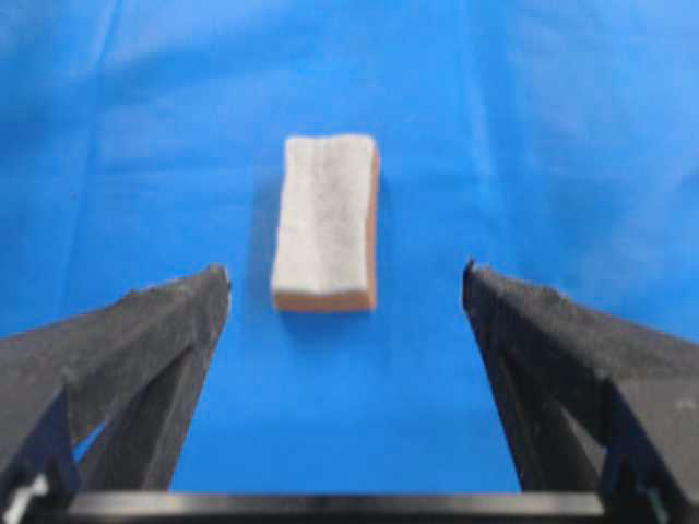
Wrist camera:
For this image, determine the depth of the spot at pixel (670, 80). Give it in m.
0.469m
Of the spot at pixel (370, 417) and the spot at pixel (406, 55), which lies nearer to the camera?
the spot at pixel (370, 417)
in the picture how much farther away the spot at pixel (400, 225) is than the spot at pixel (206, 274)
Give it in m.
0.278m
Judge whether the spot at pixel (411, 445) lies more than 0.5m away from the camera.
no
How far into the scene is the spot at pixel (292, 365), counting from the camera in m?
0.393m
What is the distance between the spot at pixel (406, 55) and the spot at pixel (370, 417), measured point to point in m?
0.266m
